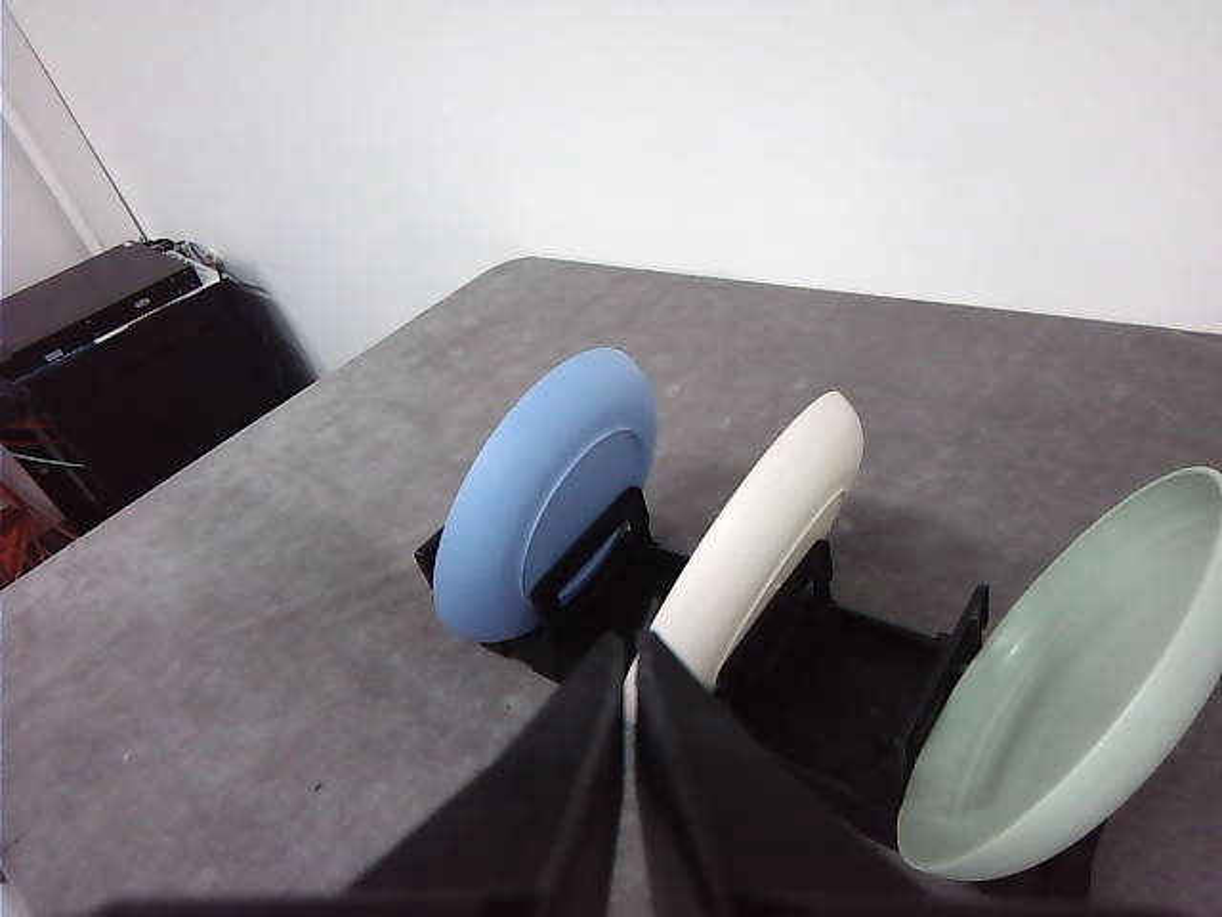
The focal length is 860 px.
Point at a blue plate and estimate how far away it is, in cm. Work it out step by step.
Position in the image: (569, 447)
Edge pixels: (444, 623), (637, 366)
Size in pixels = sqrt((637 - 444)**2 + (623 - 366)**2) = 321 px
Physical size ~ 18.7 cm
Distance = focal length * physical size / size in pixels = 860 * 18.7 / 321 = 50.1 cm
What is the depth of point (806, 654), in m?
0.510
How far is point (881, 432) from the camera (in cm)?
66.6
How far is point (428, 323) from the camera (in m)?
1.055
